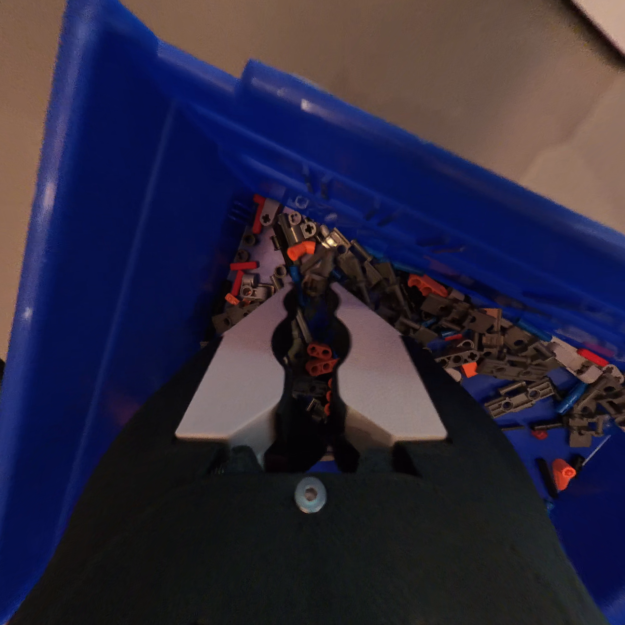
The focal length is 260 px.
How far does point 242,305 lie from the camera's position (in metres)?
0.154

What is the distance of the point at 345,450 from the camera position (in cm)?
17.1

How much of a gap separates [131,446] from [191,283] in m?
0.082

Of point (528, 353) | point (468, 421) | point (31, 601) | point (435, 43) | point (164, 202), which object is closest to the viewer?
point (31, 601)

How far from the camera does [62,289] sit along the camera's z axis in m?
0.070

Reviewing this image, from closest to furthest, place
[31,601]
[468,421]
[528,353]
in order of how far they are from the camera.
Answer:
[31,601], [468,421], [528,353]

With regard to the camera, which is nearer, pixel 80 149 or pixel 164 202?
pixel 80 149

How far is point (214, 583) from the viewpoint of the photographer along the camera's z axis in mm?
39

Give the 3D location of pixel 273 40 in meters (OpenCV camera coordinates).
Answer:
(-0.020, -0.139, 0.134)

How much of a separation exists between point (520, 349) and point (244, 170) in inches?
6.85

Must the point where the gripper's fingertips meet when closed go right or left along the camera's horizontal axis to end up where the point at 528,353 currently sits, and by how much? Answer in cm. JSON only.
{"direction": "right", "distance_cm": 12.4}

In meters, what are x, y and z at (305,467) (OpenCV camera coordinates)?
(-0.005, 0.104, 0.177)

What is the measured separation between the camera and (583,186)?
5.46 inches

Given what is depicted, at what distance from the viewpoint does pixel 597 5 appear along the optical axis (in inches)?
4.65

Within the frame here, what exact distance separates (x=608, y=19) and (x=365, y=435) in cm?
21.1

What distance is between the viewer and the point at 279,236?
15.0 centimetres

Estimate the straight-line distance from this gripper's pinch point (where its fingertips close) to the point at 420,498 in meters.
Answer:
0.116

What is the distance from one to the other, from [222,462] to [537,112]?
20.5cm

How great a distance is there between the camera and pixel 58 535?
11.8 centimetres

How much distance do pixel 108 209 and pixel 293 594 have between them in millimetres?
94

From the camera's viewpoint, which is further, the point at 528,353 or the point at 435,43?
the point at 528,353

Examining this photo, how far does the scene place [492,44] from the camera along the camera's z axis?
12.7 cm

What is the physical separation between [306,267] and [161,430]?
0.348 feet

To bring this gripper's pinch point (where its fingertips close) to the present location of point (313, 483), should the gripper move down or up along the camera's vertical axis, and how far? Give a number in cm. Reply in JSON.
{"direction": "down", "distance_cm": 4.9}

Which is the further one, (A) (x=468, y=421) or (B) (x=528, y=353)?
(B) (x=528, y=353)

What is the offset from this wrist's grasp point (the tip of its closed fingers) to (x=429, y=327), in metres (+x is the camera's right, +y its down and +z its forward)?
(0.070, 0.025, 0.006)

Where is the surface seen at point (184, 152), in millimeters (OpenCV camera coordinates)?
(-42, -53, 87)
